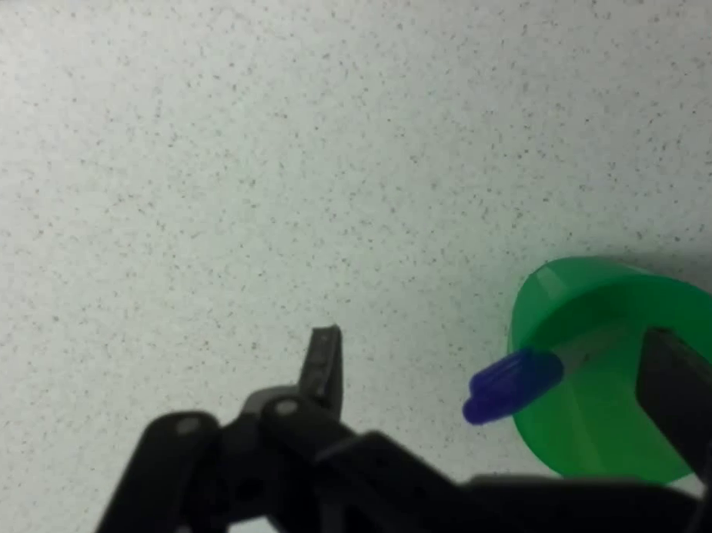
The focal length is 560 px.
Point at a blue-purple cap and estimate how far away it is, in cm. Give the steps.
Position in the image: (514, 384)
Opposite edges: (496, 362), (523, 407)
Span in pixels = √((523 − 496)² + (407 − 362)²) = 52 px
Real span ≈ 1.5 cm
Distance from the camera = focal length × real span / span in pixels = 560 × 1.5 / 52 = 16.2 cm
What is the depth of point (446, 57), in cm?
23.7
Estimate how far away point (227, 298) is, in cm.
27.4
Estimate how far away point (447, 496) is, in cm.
8.4
